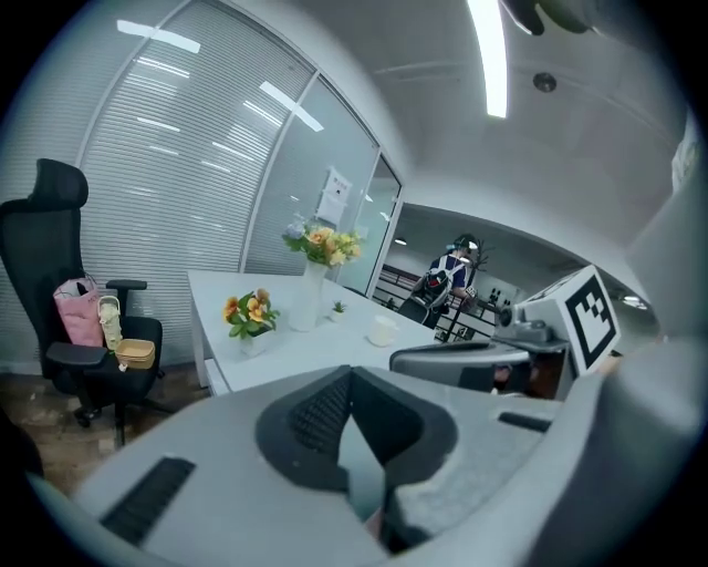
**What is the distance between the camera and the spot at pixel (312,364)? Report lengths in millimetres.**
397 millimetres

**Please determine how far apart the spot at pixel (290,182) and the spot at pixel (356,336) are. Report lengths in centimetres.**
114.2 centimetres

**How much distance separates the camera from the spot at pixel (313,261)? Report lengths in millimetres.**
493 millimetres

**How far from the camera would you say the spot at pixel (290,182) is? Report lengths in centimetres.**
106.7 centimetres

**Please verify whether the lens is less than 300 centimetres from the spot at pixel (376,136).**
Yes

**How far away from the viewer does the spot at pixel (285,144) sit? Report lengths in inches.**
35.9 inches

